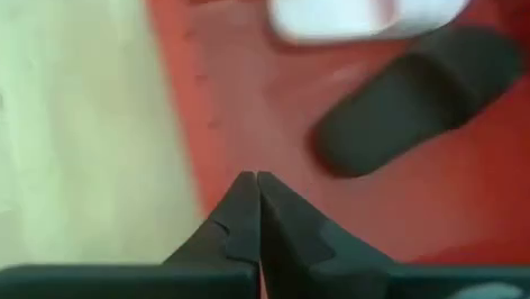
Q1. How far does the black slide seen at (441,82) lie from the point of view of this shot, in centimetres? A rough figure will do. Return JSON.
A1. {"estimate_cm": 40}

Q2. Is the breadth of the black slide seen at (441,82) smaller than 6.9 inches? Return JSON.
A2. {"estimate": true}

